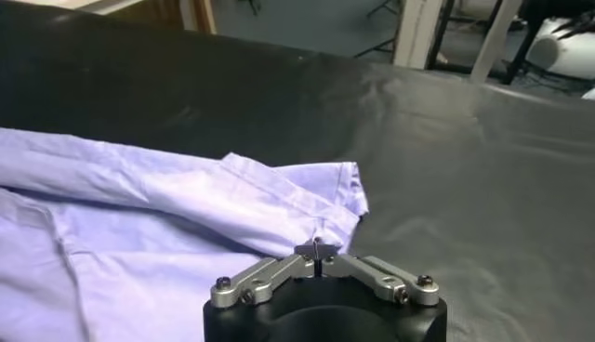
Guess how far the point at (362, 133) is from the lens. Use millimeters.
379
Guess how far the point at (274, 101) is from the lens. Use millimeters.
427
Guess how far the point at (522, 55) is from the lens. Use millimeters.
1853
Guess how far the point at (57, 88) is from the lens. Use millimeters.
449
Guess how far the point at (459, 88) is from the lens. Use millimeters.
453
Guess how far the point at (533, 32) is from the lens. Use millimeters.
1768
